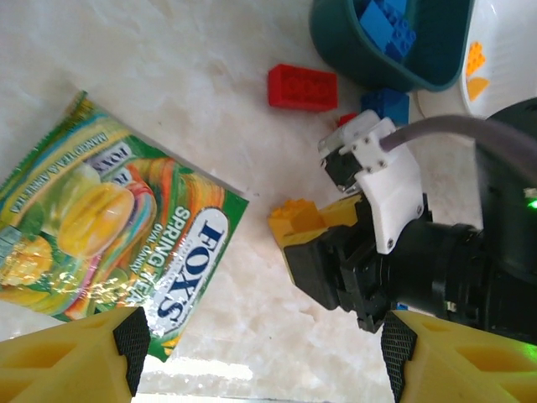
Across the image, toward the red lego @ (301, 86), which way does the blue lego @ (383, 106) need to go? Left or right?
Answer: left
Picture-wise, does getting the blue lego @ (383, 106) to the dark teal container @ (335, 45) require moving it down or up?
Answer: up
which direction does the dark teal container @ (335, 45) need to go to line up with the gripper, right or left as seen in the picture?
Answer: left
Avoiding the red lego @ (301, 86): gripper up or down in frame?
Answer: down
